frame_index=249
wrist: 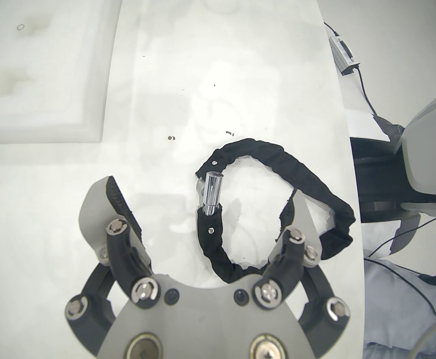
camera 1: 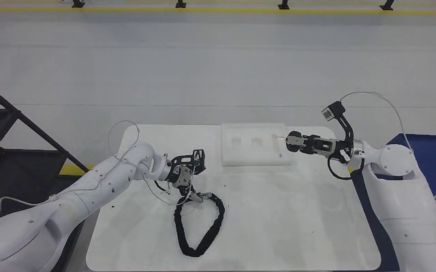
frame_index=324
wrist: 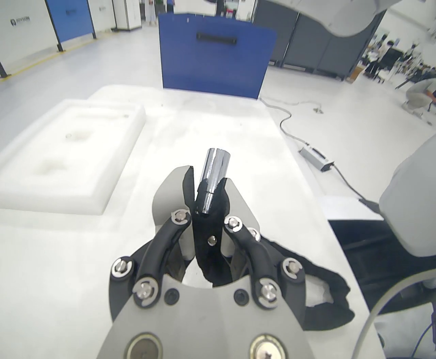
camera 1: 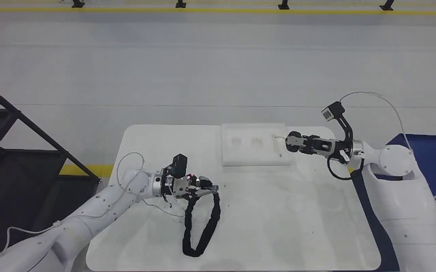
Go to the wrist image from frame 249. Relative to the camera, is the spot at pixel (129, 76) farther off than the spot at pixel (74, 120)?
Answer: yep
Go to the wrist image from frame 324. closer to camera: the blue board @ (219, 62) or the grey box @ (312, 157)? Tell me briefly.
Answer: The blue board.
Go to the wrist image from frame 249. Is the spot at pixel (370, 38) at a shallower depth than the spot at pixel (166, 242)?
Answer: nope
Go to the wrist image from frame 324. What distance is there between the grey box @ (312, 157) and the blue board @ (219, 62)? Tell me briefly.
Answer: It comes to 119.7 cm.
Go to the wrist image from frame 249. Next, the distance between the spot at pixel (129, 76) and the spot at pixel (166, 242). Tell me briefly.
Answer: My estimate is 23.1 cm.
